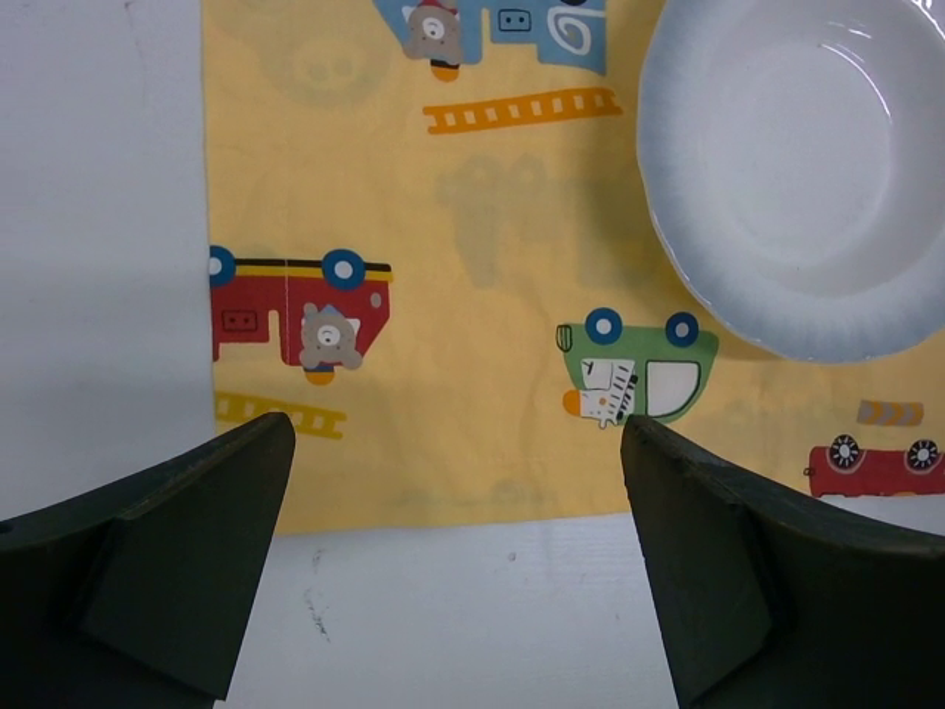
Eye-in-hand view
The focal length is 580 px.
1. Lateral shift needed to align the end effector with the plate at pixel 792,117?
right: 16.0 cm
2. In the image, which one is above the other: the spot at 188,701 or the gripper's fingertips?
the gripper's fingertips
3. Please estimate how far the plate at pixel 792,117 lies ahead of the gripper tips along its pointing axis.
~18.7 cm
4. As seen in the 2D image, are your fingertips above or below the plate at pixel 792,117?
below
